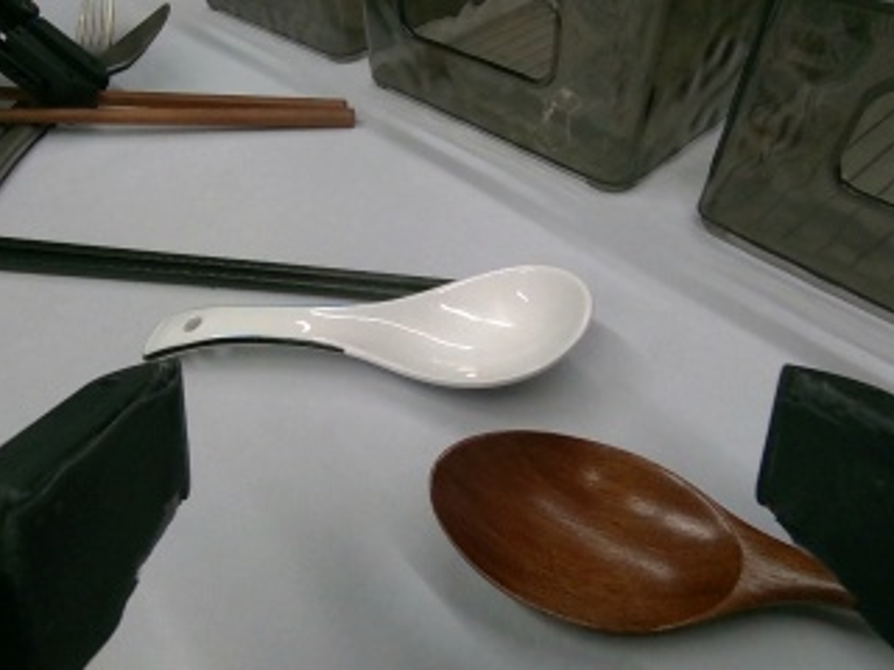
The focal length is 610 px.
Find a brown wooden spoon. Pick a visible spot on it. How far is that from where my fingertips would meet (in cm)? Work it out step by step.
Where the fingertips would meet: at (458, 370), depth ≈ 11.2 cm
Brown wooden spoon: at (602, 531), depth ≈ 13.0 cm
Ahead = object depth − fingertip depth = 13.0 − 11.2 = 1.8 cm
Right of the fingertips ≈ 3.2 cm
Down from the fingertips ≈ 3.6 cm
Total distance = √(ahead² + right² + down²) = √(1.8² + 3.2² + 3.6²) = 5.1 cm
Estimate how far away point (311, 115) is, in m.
0.273
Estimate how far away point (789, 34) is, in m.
0.156
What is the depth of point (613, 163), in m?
0.216
